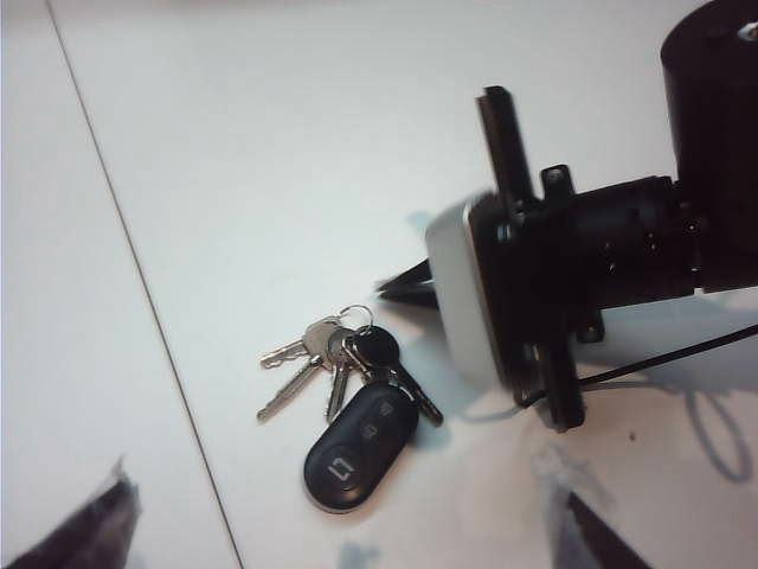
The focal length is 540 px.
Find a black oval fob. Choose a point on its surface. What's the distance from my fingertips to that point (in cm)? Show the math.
Where the fingertips would meet: at (336, 501), depth: about 9.5 cm
Black oval fob: at (351, 456), depth: about 25.1 cm
Ahead = object depth - fingertip depth = 25.1 - 9.5 = 15.6 cm
Right of the fingertips: about -0.8 cm
Down from the fingertips: about 4.2 cm
Straight-line distance = sqrt(ahead^2 + right^2 + down^2) = sqrt(15.6^2 + (-0.8)^2 + 4.2^2) = 16.2 cm
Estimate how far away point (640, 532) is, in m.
0.266
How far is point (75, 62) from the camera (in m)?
0.395
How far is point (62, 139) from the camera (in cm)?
35.3
